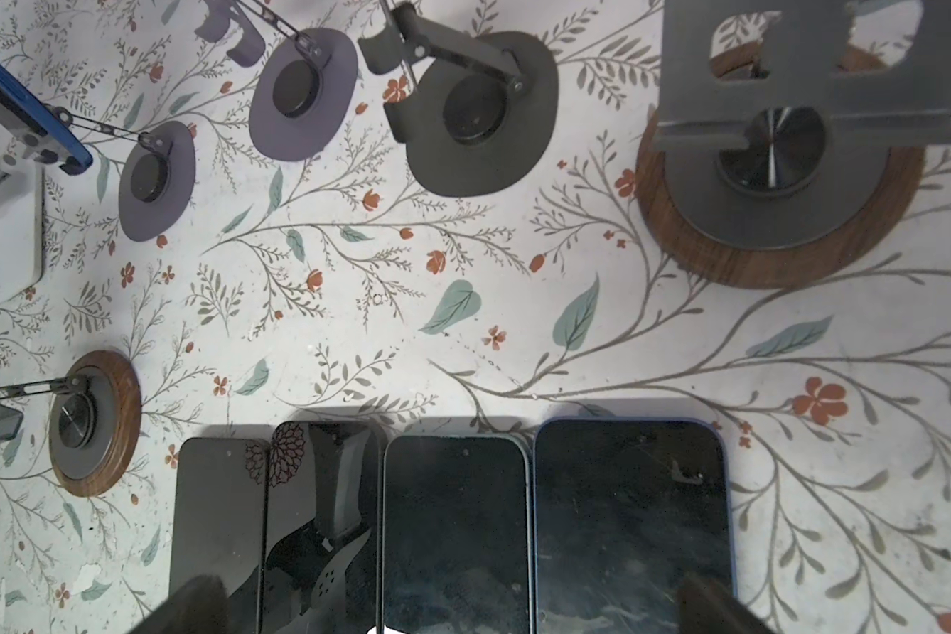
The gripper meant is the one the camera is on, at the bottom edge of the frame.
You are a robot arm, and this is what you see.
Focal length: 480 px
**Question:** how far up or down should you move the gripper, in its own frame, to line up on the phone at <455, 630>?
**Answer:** down by 11.0 cm

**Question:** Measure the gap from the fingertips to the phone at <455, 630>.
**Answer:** 12.9 cm

